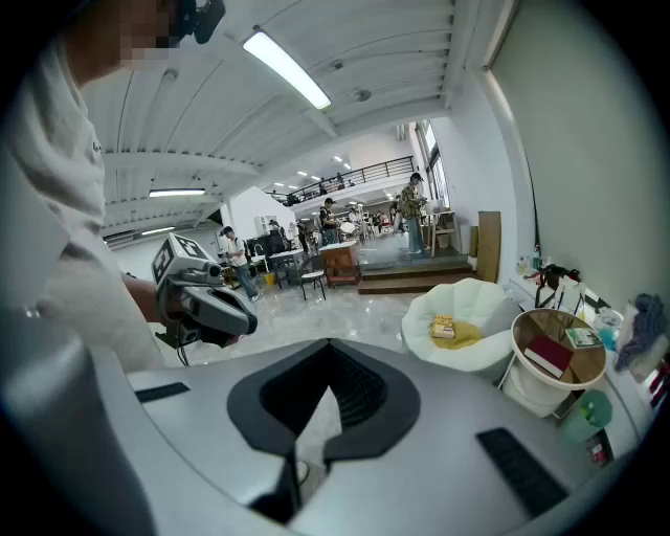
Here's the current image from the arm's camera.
1. what depth is the surface at <239, 216> at
In m, please. Reply in plain English.
About 4.36m from the camera.
2. In this picture, how far from the camera is the yellow book near <443, 327>? In m, please. Reply in plain English.
It's roughly 1.02m from the lens.
